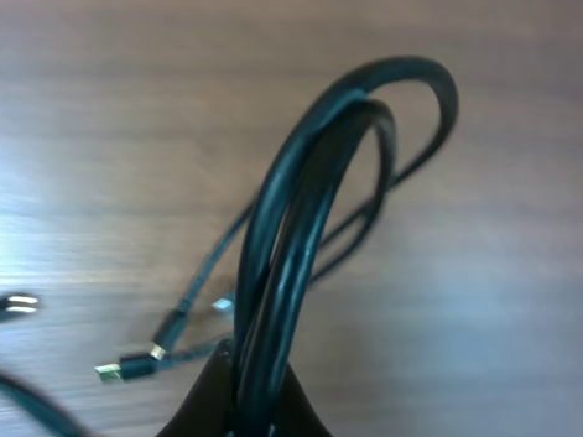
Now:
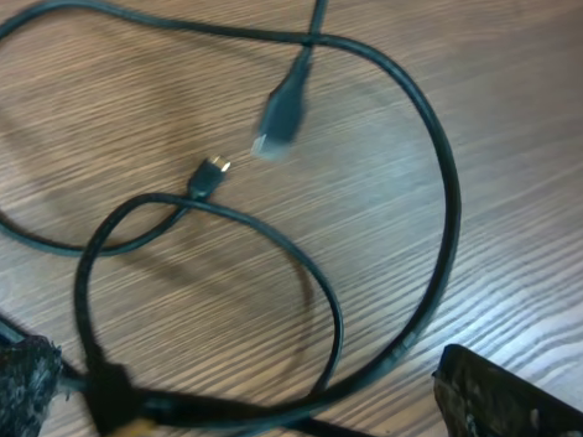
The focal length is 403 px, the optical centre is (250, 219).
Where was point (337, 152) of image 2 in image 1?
[566, 330]
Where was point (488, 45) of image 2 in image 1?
out of view
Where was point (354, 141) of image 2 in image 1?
[582, 326]
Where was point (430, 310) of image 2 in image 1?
out of view
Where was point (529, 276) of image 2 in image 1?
out of view
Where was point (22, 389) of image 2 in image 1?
on the gripper
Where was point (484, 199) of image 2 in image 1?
out of view
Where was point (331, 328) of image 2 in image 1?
out of view
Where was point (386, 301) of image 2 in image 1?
out of view
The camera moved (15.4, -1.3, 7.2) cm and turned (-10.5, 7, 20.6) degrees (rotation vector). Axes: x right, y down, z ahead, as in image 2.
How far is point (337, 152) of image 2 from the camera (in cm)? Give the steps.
Same point in image 1: (566, 330)
Lens distortion: small
Without the rotation = (566, 330) rotated by (10.5, -7, -20.6) degrees = (496, 151)
Parallax in x = 496 - 337 = 159 px
Pixels from centre = 496 - 250 = 246 px
Depth = (focal length * move right - pixels from centre * move ahead) / parallax = (403 * 15.4 - 246 * 7.2) / 159 = (6206.2 - 1771.2) / 159 = 4435 / 159 = 27.9 cm
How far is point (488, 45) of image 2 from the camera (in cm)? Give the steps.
Same point in image 1: out of view, so can't triangulate
Depth ≈ 30.5 cm
